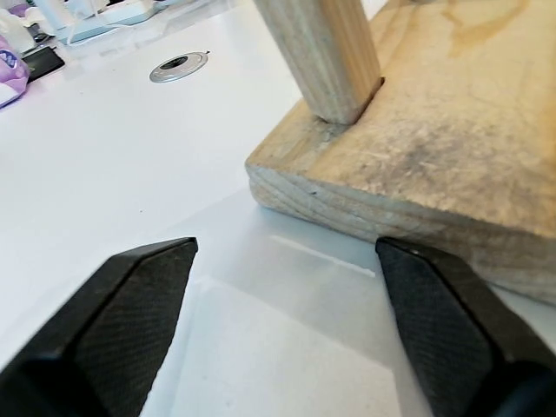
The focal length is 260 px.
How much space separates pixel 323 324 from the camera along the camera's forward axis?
9.3 centimetres

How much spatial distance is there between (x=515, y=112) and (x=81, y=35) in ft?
2.346

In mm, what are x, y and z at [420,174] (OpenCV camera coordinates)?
(42, -16, 81)

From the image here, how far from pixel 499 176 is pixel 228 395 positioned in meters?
0.105

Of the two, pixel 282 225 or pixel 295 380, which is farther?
pixel 282 225

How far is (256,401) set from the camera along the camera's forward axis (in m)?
0.083

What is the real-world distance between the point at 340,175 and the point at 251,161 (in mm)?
42

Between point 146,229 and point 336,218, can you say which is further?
point 146,229

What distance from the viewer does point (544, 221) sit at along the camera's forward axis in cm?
6.5

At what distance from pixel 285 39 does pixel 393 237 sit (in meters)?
0.077

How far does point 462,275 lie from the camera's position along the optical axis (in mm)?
62

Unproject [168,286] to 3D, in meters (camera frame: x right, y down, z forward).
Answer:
(-0.034, 0.018, 0.079)

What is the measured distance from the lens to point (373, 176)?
3.40 inches

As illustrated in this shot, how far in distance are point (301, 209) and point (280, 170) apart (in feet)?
0.067

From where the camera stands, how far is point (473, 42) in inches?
4.70

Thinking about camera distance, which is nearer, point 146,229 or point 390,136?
point 390,136

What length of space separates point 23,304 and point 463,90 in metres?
0.215

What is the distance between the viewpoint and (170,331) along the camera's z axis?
0.079 metres

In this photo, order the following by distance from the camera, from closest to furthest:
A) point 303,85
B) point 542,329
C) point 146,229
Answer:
point 542,329 → point 303,85 → point 146,229

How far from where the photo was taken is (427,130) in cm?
9.1

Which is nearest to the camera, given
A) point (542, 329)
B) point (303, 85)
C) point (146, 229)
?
point (542, 329)

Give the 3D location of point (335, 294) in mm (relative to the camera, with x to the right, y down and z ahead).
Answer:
(20, 25, 98)

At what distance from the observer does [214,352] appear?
0.312 ft
